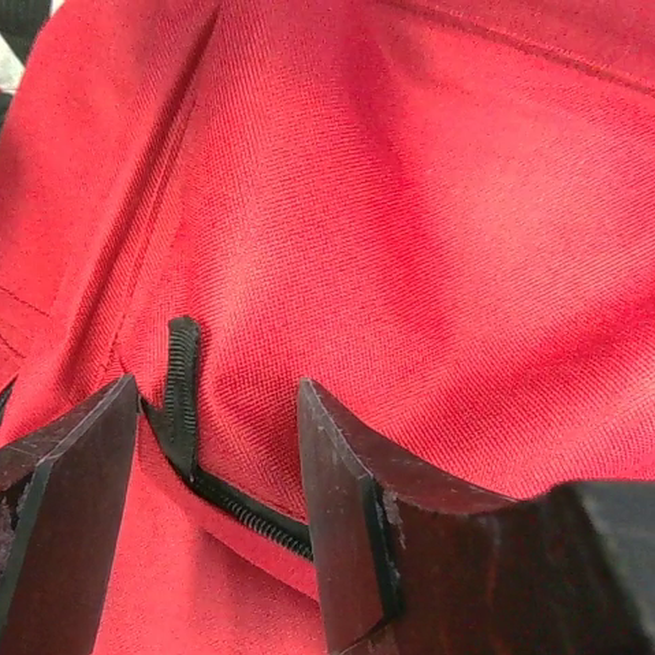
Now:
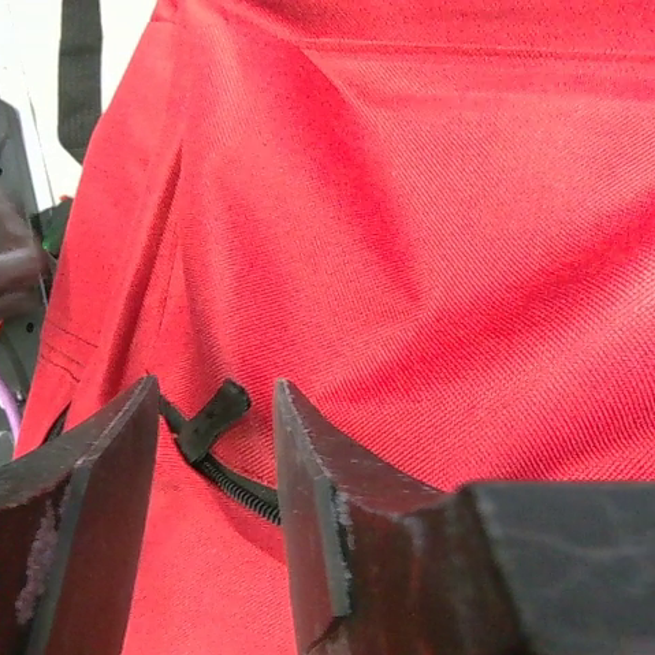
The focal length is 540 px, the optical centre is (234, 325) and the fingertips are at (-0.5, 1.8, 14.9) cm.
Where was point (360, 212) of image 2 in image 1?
[390, 211]
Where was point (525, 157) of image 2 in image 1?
[562, 189]
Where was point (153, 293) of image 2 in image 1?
[130, 257]
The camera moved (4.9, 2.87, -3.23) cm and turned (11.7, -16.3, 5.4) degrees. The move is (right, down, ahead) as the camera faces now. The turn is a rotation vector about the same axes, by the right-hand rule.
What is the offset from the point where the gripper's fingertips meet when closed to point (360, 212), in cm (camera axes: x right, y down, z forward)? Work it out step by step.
In image 1: (390, 211)
Lens distortion: small
With the camera's turn undone = (390, 211) rotated by (-11.7, 16.3, -5.4) degrees = (562, 293)
Parallax in x = 562 - 360 = 202 px
Pixels from centre = 562 - 234 = 328 px
Depth = (focal length * move right - pixels from centre * move ahead) / parallax = (540 * 4.9 - 328 * (-3.23)) / 202 = (2646 - (-1059.44)) / 202 = 3705.44 / 202 = 18.3 cm
Right of the camera = (x - centre x) * depth / focal length = (360 - 234) * 18.3 / 540 = 4.3 cm
Down from the camera = (y - centre y) * depth / focal length = (212 - 325) * 18.3 / 540 = -3.8 cm
Offset = (right, down, depth) - fingertips = (4.3, -3.8, 18.3) - (-0.5, 1.8, 14.9) = (4.8, -5.6, 3.4) cm
Is that point where the fingertips would close? no
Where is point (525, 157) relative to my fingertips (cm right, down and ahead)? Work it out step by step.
In image 1: (562, 189)
Lens distortion: small
With the camera's turn undone = (562, 189) rotated by (-11.7, 16.3, -5.4) degrees = (789, 239)
Parallax in x = 789 - 525 = 264 px
Pixels from centre = 789 - 234 = 555 px
Depth = (focal length * move right - pixels from centre * move ahead) / parallax = (540 * 4.9 - 555 * (-3.23)) / 264 = (2646 - (-1792.65)) / 264 = 4438.65 / 264 = 16.8 cm
Right of the camera ≈ 9.2 cm
Down from the camera ≈ -5.3 cm
Offset = (right, down, depth) - fingertips = (9.2, -5.3, 16.8) - (-0.5, 1.8, 14.9) = (9.7, -7.1, 1.9) cm
Is that point where the fingertips would close? no
